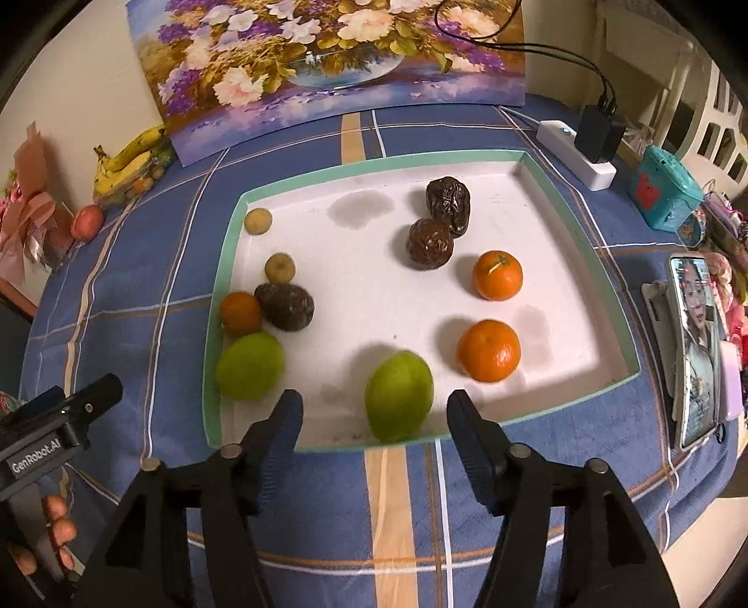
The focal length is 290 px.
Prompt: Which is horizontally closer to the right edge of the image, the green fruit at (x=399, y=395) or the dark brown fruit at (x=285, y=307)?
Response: the green fruit

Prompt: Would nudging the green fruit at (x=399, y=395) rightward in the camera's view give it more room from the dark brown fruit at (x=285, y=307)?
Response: yes

